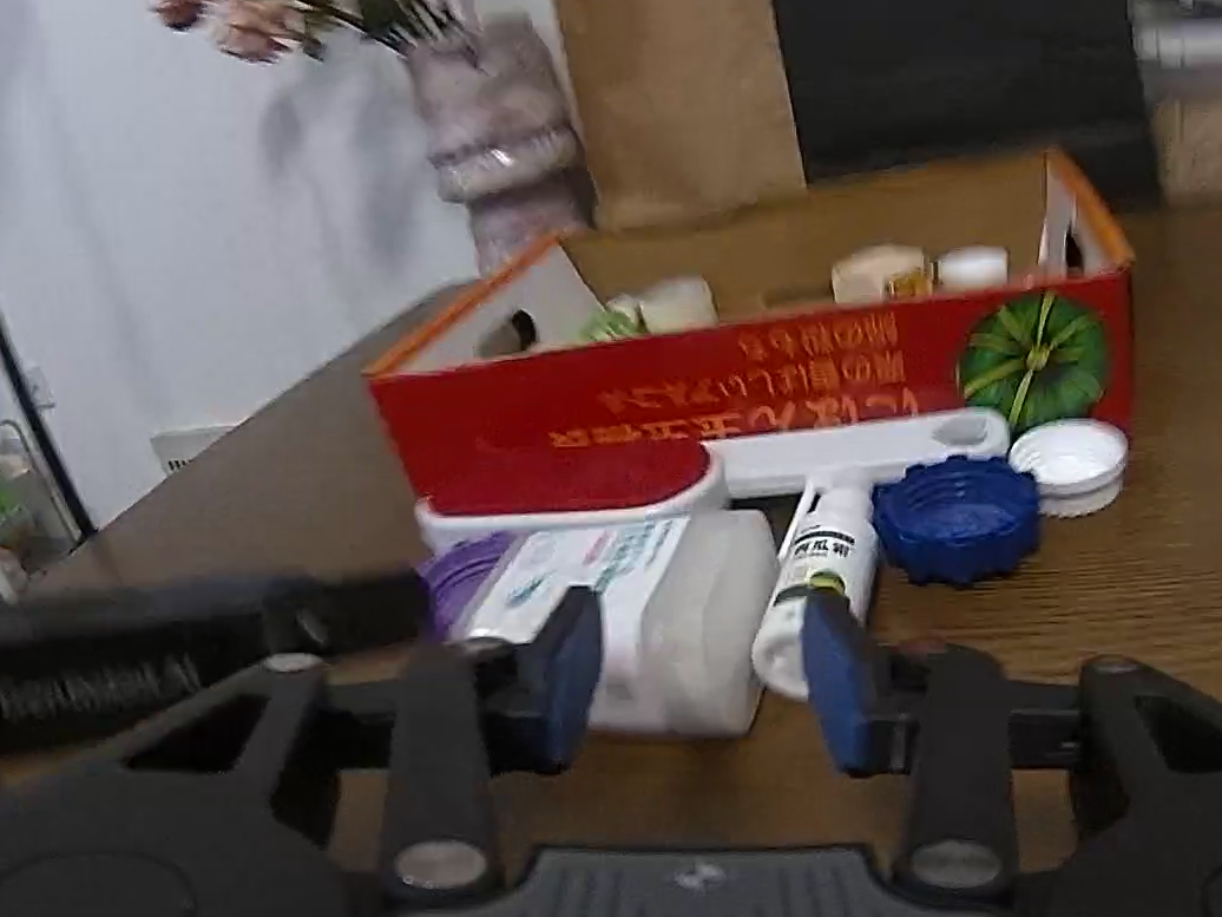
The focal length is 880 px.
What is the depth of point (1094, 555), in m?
0.259
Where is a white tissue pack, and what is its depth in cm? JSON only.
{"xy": [655, 611], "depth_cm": 22.4}
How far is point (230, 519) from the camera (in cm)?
46.2
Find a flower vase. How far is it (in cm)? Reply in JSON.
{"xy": [501, 128], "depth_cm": 70.6}
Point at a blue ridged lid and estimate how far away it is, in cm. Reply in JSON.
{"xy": [956, 519], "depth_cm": 26.3}
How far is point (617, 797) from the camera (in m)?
0.220
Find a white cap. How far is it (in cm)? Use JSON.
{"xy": [1070, 464], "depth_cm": 28.0}
